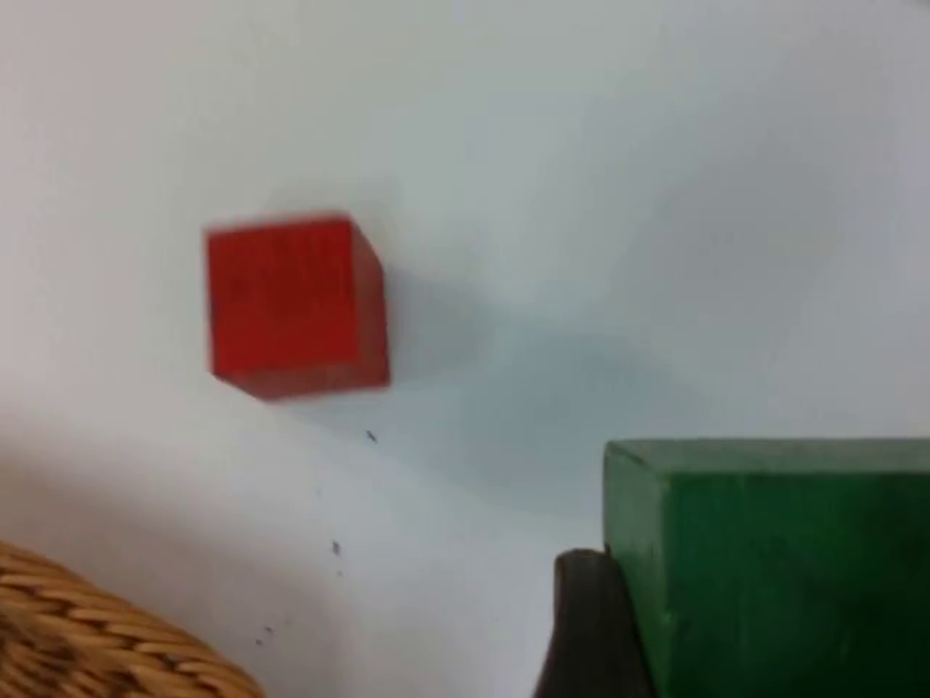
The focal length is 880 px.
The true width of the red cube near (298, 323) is 0.06 m.
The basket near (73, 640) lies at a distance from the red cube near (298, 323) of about 0.11 m.
